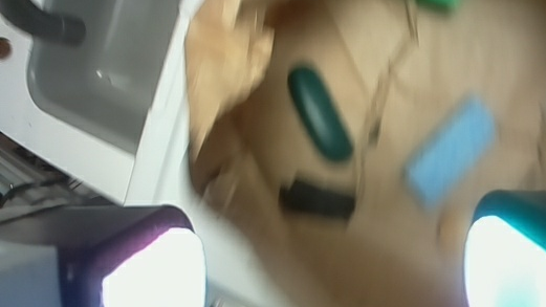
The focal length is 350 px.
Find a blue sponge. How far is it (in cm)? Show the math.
Position in the image: (462, 140)
Edge pixels: (414, 191), (489, 112)
Apparent size = √((489 − 414)² + (191 − 112)²) = 109 px
Actual size ≈ 7.2 cm
Depth = focal length × actual size ÷ apparent size = 350 × 7.2 ÷ 109 = 23.1 cm
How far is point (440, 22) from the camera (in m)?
0.23
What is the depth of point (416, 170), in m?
0.23
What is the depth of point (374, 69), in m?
0.24
